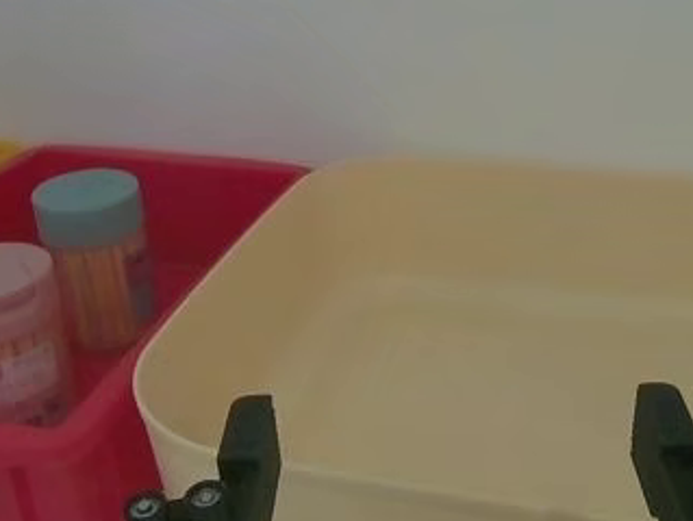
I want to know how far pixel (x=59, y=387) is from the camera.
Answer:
approx. 0.363 m
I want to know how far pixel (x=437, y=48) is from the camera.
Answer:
approx. 0.460 m
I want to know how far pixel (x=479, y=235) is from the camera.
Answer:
approx. 0.461 m
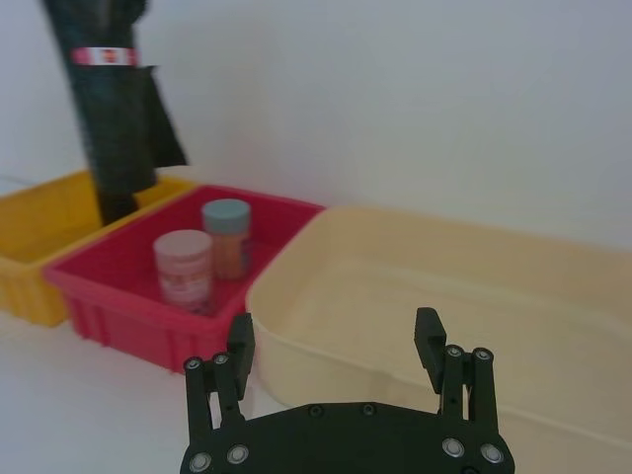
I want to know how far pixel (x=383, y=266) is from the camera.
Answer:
approx. 0.465 m
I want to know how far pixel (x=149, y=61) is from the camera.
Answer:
approx. 0.506 m
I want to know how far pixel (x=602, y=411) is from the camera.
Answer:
approx. 0.305 m
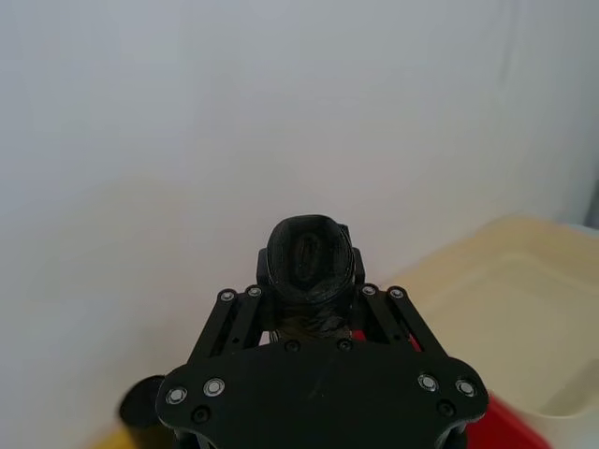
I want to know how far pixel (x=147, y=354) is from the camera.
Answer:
approx. 0.358 m
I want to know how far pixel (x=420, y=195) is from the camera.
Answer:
approx. 0.503 m
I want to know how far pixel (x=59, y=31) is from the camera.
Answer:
approx. 0.247 m
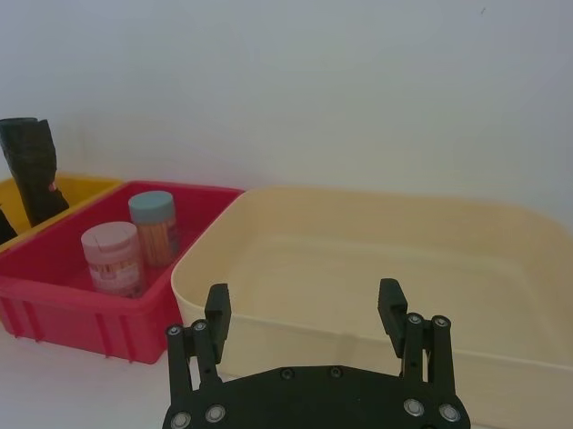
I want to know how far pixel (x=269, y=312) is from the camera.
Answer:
approx. 0.365 m
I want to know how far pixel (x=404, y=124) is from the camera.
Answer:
approx. 0.419 m
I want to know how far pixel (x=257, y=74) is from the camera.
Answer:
approx. 0.443 m
